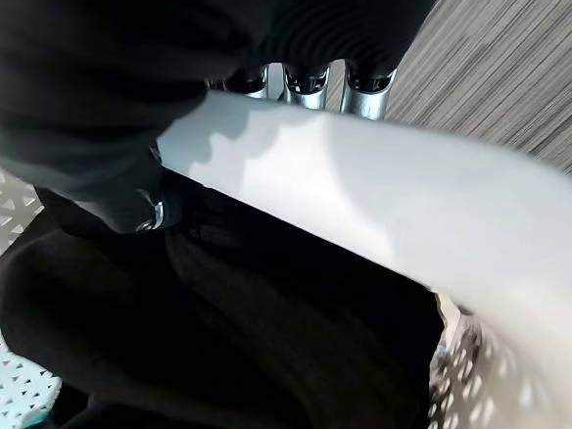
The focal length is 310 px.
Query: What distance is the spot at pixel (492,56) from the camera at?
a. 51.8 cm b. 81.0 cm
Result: a
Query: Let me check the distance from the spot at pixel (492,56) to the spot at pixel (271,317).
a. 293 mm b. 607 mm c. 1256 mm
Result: b
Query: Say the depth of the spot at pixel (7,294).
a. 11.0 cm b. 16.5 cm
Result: a
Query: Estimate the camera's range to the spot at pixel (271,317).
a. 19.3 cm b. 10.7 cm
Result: b
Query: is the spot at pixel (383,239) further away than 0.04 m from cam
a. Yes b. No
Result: a
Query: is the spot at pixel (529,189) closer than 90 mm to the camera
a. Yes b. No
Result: a
